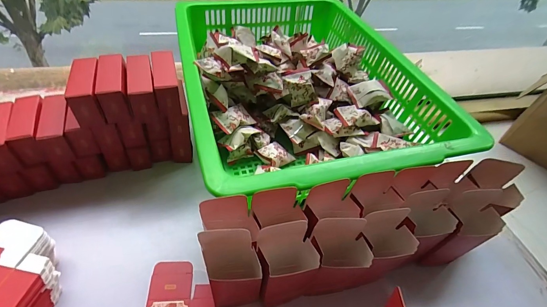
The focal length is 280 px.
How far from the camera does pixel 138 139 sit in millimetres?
409

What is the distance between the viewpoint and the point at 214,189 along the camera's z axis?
28.2cm

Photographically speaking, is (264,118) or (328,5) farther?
(328,5)

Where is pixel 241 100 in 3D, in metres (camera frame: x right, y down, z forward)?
(-0.059, -0.099, 0.519)

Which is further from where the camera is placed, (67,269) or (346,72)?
(346,72)

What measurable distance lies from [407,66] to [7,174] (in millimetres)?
628

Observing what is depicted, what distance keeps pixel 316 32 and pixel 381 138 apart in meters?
0.373

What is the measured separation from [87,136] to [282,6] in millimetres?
501

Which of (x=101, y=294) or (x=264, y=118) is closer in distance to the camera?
(x=101, y=294)

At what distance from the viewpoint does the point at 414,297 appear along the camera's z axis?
0.452 meters

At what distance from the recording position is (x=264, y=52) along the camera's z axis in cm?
48.7

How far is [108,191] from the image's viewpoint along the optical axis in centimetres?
42.9

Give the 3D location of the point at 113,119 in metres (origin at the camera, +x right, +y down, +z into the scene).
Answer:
(-0.215, -0.046, 0.369)

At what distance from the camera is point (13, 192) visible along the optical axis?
1.282ft

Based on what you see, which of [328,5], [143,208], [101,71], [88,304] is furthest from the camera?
[328,5]

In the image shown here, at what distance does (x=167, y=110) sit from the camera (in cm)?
38.6

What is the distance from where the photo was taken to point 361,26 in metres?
0.589

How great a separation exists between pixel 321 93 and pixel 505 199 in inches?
12.15

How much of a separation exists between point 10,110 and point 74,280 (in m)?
0.248

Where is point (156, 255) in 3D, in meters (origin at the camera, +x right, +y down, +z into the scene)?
(-0.153, 0.133, 0.363)

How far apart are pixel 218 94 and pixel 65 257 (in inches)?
12.08

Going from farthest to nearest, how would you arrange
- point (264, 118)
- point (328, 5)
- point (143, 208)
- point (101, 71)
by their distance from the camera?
point (328, 5) > point (264, 118) > point (143, 208) > point (101, 71)

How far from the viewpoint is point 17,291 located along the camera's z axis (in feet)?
0.876
